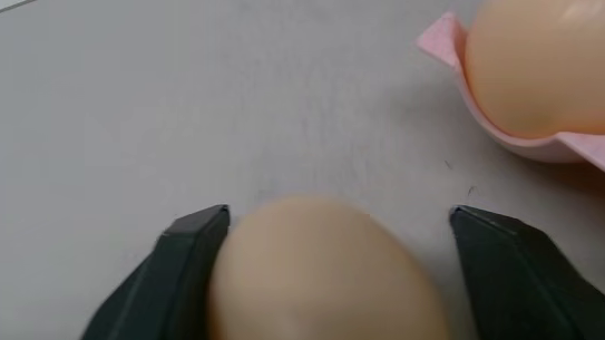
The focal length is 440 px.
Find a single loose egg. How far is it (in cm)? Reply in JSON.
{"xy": [329, 319], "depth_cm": 6.8}
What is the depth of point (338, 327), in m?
0.067
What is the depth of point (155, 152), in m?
0.117
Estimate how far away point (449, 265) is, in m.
0.097
